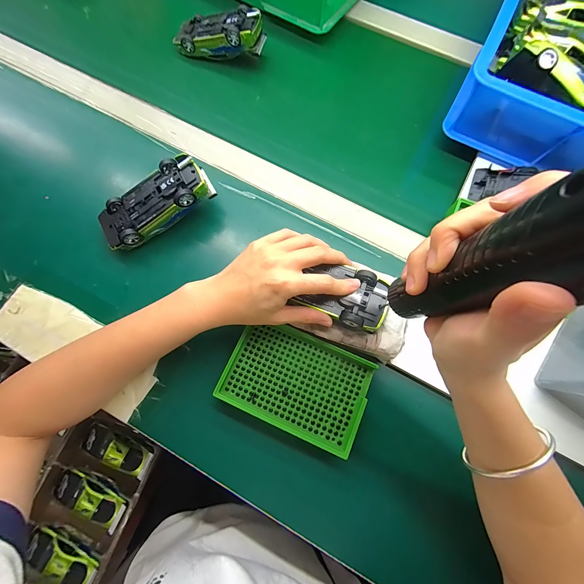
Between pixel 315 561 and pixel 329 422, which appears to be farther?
pixel 315 561

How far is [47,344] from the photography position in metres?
0.290

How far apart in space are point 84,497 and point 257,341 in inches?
16.88

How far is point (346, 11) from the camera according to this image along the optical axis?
0.422m

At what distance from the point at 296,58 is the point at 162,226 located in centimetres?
36.9

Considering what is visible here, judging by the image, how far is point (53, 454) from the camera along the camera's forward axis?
0.441 meters

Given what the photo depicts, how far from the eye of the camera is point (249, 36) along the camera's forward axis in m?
0.360

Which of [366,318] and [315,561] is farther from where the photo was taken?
[315,561]

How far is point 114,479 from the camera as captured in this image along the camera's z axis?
435 mm

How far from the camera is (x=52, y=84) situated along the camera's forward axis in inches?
14.59

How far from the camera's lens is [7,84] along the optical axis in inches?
15.07

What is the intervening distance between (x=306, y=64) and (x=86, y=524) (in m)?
0.831

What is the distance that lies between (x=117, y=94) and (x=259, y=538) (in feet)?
1.962

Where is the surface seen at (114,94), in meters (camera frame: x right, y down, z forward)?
(-0.243, -0.271, 0.374)

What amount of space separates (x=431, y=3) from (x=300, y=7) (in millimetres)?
318

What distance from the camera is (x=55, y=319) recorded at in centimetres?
29.5

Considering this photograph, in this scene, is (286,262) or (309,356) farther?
(309,356)

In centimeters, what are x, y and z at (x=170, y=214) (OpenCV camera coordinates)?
(-13.1, -8.4, 29.4)

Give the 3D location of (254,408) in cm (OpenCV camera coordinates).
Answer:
(-3.7, 11.3, 26.6)

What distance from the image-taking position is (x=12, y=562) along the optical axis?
0.177 metres

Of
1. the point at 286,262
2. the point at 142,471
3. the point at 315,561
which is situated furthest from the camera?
the point at 142,471

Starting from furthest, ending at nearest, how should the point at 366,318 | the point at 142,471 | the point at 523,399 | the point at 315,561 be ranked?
the point at 142,471
the point at 315,561
the point at 523,399
the point at 366,318

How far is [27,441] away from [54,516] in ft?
1.218
